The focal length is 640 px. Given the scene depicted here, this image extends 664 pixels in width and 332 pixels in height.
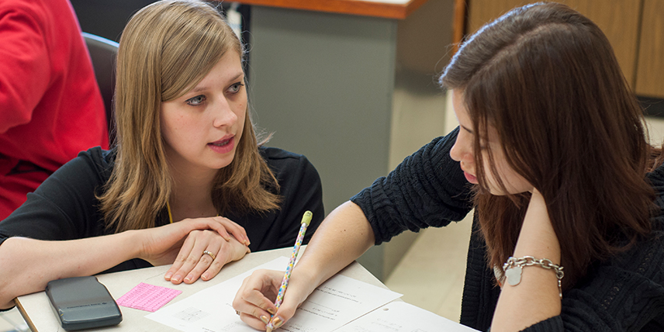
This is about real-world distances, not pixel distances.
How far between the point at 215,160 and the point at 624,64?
11.8 ft

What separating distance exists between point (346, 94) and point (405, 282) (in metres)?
0.80

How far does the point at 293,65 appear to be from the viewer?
2490mm

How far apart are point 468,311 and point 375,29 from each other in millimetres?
1381

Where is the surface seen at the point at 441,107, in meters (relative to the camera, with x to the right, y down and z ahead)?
(0.54, -0.29, 3.12)

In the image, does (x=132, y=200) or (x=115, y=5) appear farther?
(x=115, y=5)

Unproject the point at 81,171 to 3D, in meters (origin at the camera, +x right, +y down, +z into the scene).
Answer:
(-0.53, 0.01, 1.35)

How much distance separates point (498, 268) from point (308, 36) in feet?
5.23

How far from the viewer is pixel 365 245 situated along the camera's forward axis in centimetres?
121

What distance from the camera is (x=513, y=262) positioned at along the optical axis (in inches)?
34.5

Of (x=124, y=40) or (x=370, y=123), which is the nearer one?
(x=124, y=40)

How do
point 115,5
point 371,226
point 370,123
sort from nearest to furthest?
point 371,226
point 370,123
point 115,5

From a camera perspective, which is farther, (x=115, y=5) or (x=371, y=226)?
(x=115, y=5)

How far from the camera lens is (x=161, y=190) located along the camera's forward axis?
135 centimetres

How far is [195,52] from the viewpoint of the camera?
128 centimetres

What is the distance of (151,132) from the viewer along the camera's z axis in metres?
1.32

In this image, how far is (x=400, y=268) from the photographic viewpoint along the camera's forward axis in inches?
106

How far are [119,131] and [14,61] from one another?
1.18ft

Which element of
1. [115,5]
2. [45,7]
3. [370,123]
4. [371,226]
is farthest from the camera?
[115,5]

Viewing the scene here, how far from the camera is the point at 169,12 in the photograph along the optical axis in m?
1.32

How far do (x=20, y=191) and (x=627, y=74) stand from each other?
146 inches

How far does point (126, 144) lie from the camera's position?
4.44ft

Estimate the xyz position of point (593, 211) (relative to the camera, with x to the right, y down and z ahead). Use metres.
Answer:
(0.35, 0.06, 0.84)
